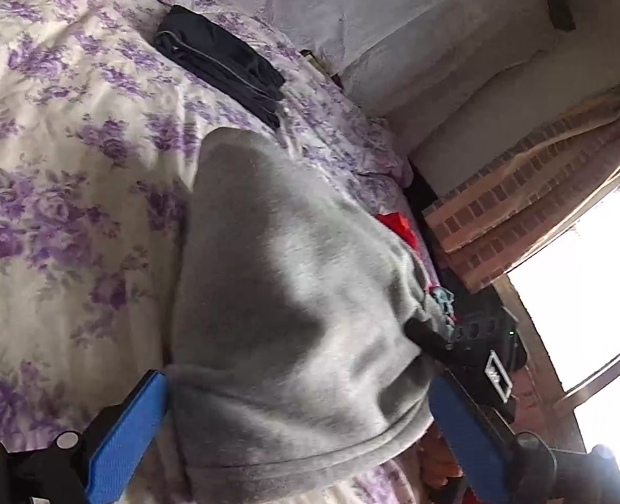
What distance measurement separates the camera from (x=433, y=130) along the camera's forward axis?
41.83 inches

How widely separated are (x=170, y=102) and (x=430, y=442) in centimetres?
40.9

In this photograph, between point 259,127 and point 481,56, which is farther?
point 481,56

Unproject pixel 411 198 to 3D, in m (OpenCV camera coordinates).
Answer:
(0.334, -0.182, 1.004)

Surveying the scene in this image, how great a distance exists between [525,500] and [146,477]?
4.74 inches

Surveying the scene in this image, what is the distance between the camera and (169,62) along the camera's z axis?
1.116ft

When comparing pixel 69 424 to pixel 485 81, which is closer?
pixel 69 424

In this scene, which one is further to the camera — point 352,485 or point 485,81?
point 485,81

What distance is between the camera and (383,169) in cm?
92.7

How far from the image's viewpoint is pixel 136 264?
14.9 centimetres

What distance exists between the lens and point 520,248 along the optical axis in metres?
0.798

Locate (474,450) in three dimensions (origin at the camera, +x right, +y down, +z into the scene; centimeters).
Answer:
(4.7, 5.4, 6.7)

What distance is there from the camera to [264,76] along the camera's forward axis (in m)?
0.524

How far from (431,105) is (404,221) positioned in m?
0.572

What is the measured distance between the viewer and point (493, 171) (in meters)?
0.792

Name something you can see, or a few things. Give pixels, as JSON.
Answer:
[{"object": "floral bed", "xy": [16, 205]}, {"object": "bright window", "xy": [610, 283]}]

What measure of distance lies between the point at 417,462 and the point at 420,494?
32mm

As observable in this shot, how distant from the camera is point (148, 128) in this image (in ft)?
0.739
